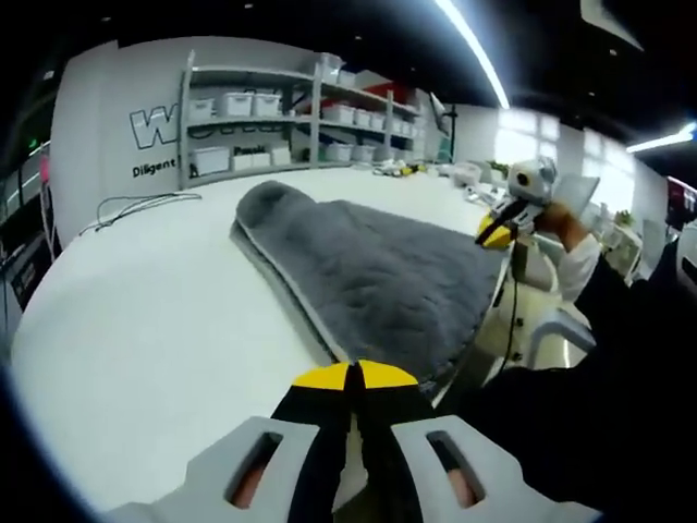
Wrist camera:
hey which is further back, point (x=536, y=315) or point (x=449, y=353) Point (x=536, y=315)
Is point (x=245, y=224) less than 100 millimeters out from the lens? No
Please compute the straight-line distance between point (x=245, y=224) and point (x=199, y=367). 247 millimeters
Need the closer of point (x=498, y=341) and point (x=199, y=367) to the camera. Point (x=199, y=367)
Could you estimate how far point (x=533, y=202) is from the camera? 285 millimeters
